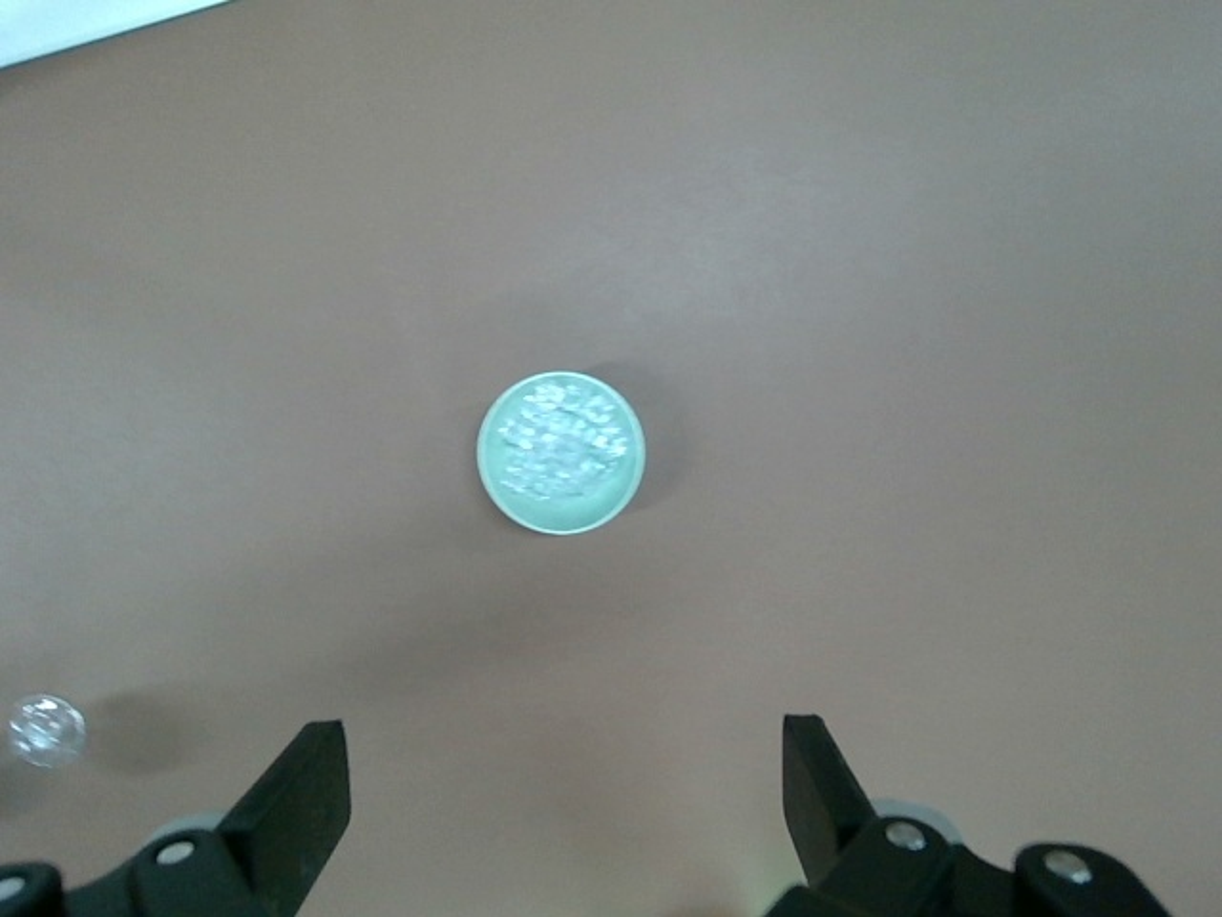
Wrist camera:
<question>I'm curious how wide the green bowl is. (Unit: inches) A rough figure will do.</question>
<answer>About 5 inches</answer>
<question>depth of the green bowl
(Unit: inches) A rough figure will do.</question>
<answer>About 25 inches</answer>
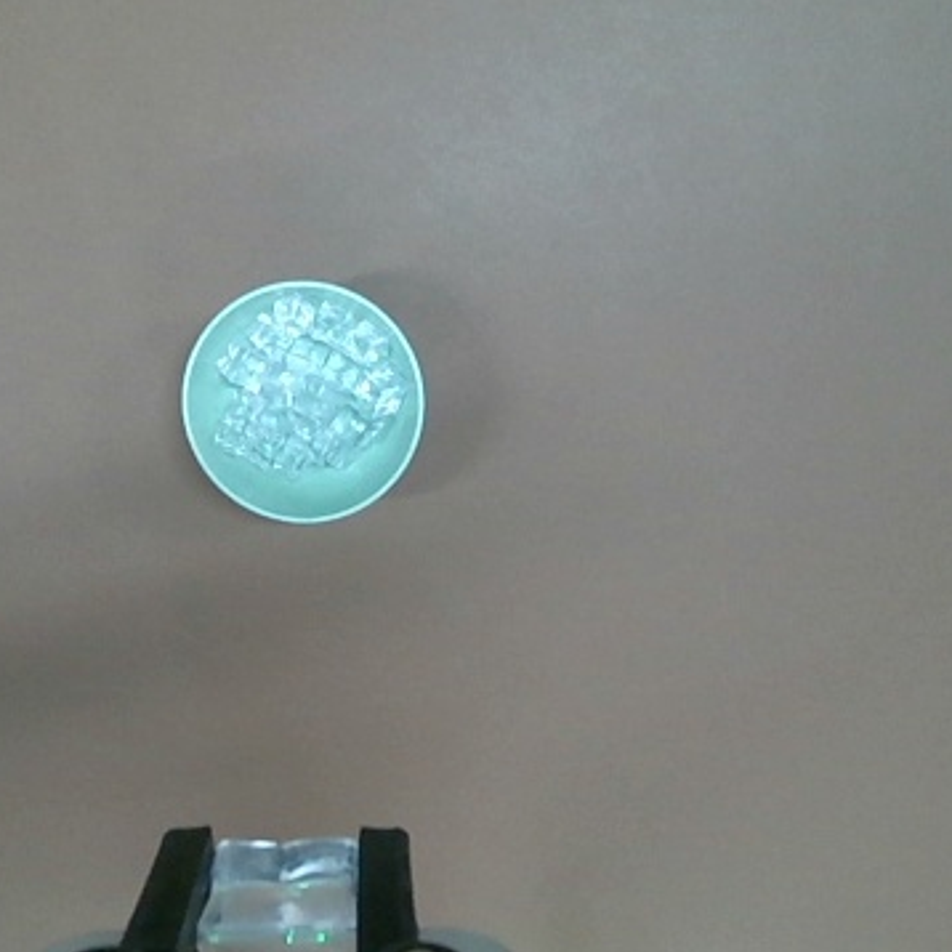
<question>depth of the green bowl
(Unit: inches) A rough figure will do.</question>
<answer>About 24 inches</answer>
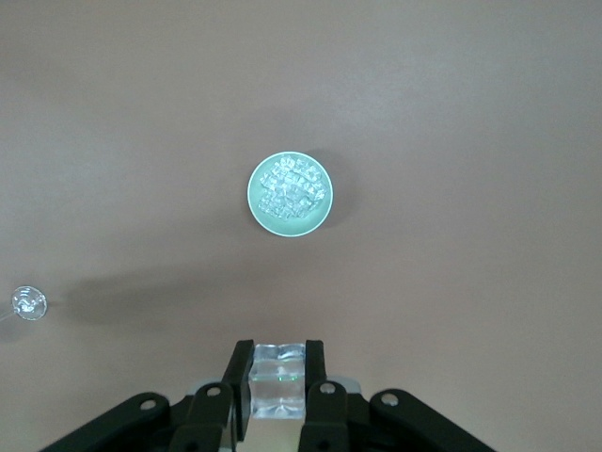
<question>depth of the green bowl
(Unit: inches) A rough figure will do.</question>
<answer>About 24 inches</answer>
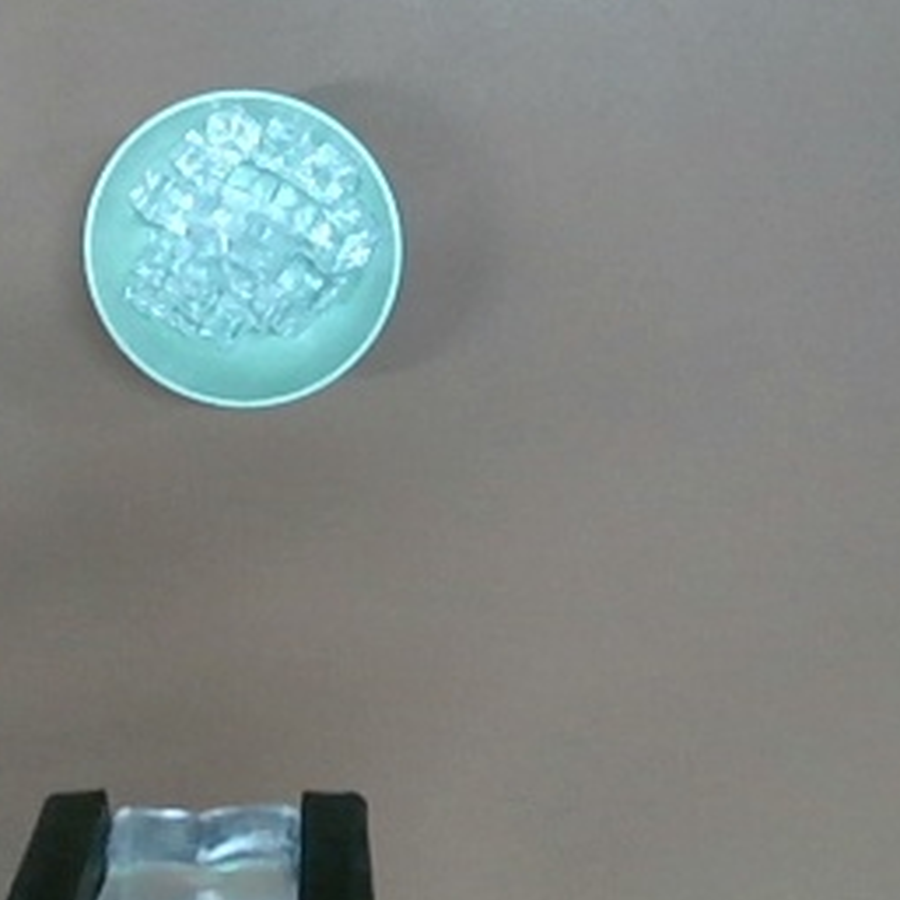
<question>depth of the green bowl
(Unit: inches) A rough figure will do.</question>
<answer>About 24 inches</answer>
